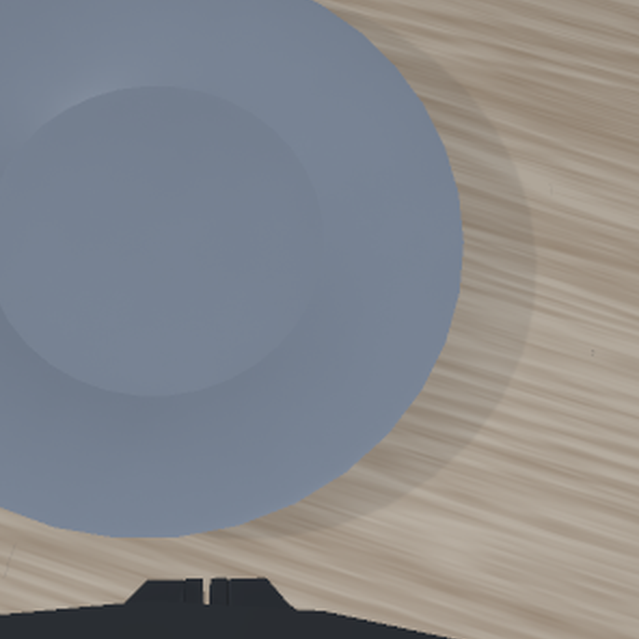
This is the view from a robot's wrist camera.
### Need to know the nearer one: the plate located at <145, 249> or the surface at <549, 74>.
plate located at <145, 249>

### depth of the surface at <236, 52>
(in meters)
0.227

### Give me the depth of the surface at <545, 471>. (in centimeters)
21.2

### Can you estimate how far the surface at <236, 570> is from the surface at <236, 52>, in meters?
0.156

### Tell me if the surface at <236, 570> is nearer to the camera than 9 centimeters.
no

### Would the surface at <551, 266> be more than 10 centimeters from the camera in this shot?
yes

